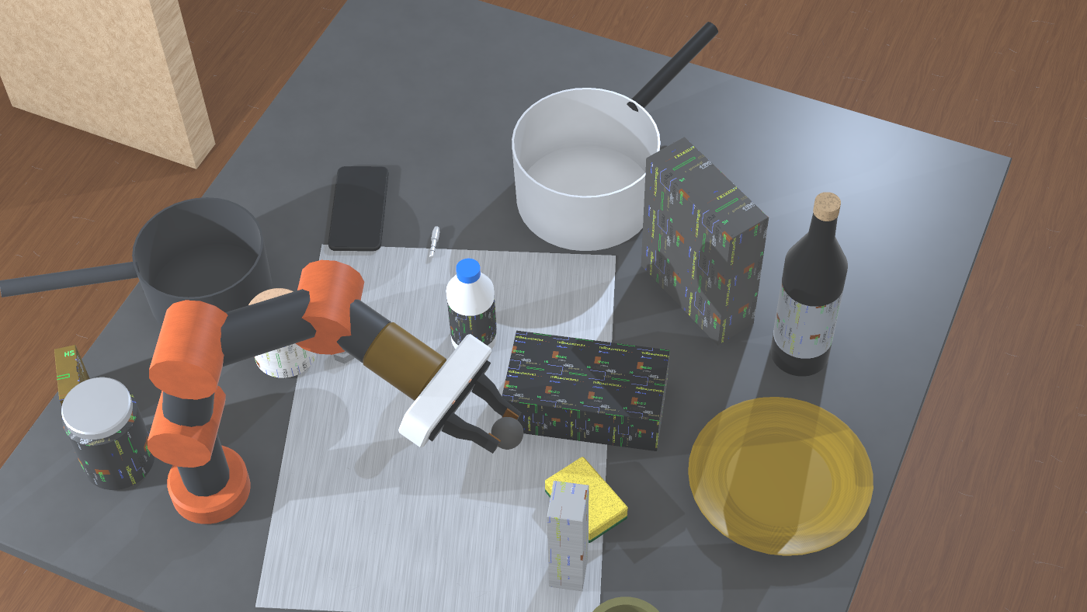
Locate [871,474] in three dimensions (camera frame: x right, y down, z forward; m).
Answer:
(0.400, 0.205, 1.998)

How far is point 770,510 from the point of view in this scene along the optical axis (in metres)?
1.989

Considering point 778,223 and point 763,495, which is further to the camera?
point 778,223

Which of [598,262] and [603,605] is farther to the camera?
[598,262]

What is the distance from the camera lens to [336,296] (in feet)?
6.023

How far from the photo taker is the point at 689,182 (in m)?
2.022

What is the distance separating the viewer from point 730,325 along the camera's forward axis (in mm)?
2123

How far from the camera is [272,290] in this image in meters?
2.085

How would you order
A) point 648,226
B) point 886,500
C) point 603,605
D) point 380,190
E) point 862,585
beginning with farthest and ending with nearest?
point 862,585 → point 380,190 → point 648,226 → point 886,500 → point 603,605

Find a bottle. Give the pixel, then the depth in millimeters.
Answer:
[471,304], 2052 millimeters

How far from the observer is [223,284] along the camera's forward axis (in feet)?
7.255

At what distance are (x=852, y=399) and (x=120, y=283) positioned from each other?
4.903 feet

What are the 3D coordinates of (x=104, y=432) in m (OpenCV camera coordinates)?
(-0.516, 0.149, 1.927)

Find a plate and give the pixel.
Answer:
(780, 476)

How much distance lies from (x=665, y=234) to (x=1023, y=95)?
142.4 centimetres

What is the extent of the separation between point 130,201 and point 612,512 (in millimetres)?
1516

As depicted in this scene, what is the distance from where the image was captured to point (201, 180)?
315.1cm

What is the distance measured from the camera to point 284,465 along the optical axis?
6.699 feet

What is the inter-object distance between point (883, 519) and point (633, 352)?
82.7 cm
